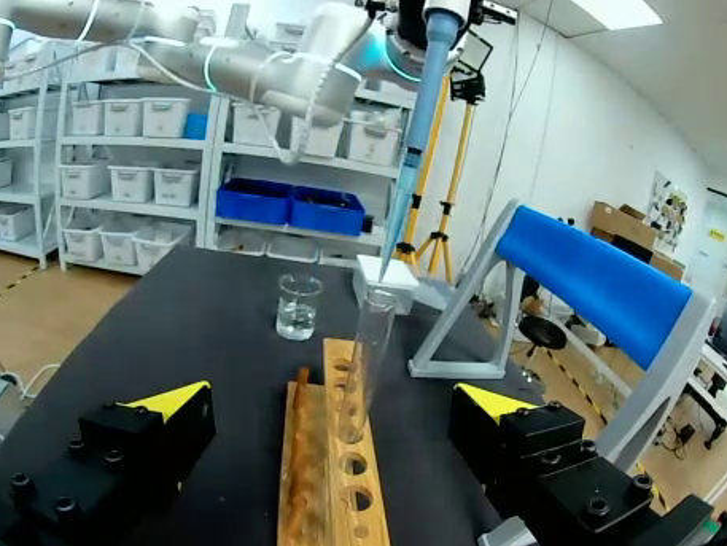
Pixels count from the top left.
Looking through the camera, the spot at pixel 517,132 is about 2.40 m away.
The tube at 371,360 lies at roughly 0.21 m from the camera.
The distance from the camera to the spot at pixel 570,352 is 2.31 m.
A straight line from the spot at pixel 330,491 to the tube at 371,360 would be 0.10 m long.
distance from the spot at pixel 570,352 to the spot at pixel 108,381 is roughly 2.88 m
The spot at pixel 552,105 lies at roughly 2.34 m from the camera.
